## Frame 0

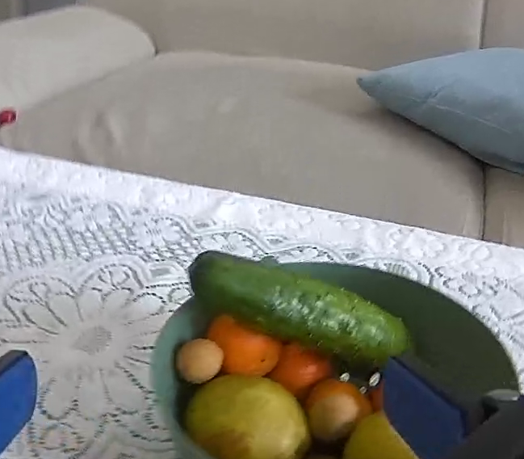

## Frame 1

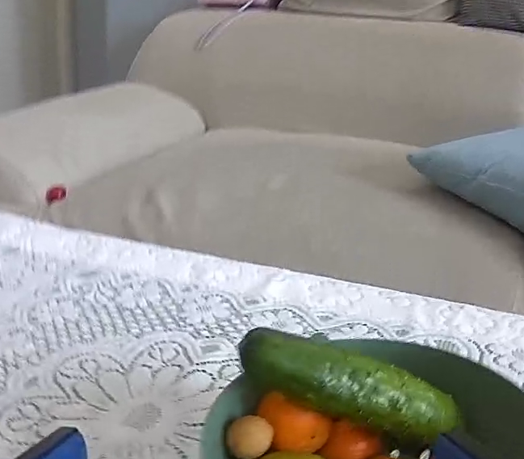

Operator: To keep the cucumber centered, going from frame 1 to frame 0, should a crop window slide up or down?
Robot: up
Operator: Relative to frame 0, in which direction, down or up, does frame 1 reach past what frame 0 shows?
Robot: up
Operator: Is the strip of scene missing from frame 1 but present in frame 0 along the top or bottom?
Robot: bottom
